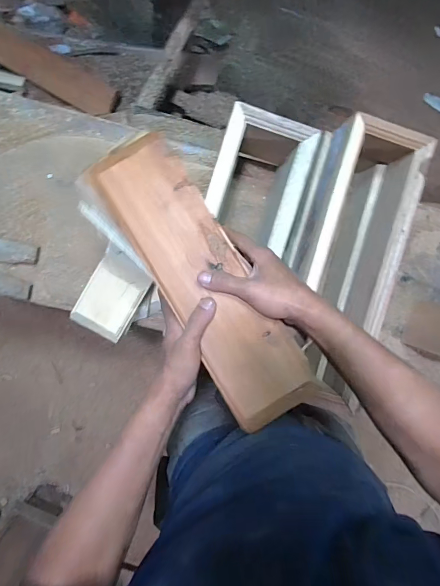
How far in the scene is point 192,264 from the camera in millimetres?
443

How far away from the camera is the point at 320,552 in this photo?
0.902ft

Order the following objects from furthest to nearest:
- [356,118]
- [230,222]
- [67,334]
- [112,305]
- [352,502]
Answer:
[67,334]
[230,222]
[112,305]
[356,118]
[352,502]

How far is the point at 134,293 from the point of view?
707 mm

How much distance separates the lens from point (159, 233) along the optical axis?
445mm

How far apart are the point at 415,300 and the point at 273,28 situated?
145.2 cm

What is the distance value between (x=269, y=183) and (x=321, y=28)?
1302 mm

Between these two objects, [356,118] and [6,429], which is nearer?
[356,118]

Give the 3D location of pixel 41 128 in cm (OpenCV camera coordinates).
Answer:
(-38.9, -35.9, 76.3)

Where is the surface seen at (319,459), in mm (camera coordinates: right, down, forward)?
(114, 189, 435)

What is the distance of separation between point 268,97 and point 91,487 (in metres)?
1.684

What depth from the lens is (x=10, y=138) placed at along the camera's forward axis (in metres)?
0.756

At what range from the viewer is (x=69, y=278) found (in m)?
0.781

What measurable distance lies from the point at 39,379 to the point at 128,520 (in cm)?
114.2

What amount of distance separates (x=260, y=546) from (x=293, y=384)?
0.616 ft

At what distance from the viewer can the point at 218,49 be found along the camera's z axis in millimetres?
1544

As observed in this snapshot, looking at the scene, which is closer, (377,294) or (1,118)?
(377,294)

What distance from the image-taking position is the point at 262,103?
5.328 feet

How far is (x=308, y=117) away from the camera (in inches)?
63.19

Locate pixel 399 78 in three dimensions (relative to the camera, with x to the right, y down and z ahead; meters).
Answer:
(0.889, -1.072, 1.769)

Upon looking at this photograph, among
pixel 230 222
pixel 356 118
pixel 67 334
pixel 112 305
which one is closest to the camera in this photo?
pixel 356 118

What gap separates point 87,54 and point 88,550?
124.9 centimetres

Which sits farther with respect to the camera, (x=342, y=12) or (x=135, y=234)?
(x=342, y=12)
